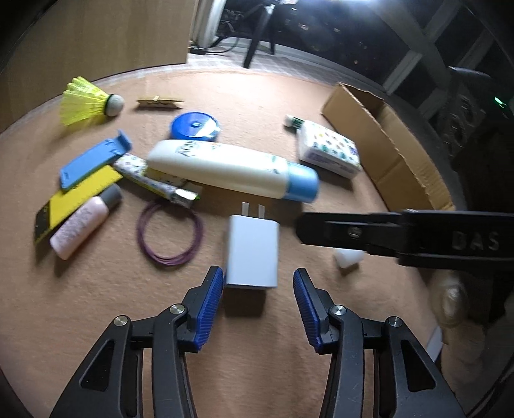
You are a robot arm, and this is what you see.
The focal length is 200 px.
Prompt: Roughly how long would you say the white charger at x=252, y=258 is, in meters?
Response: 0.048 m

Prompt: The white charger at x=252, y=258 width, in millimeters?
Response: 34 mm

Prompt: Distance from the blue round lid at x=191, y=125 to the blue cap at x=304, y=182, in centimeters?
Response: 12.0 cm

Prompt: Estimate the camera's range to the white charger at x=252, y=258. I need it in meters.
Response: 0.124 m

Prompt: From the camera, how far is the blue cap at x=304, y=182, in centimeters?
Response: 15.9 cm

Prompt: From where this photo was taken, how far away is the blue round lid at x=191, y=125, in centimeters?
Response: 17.0 cm

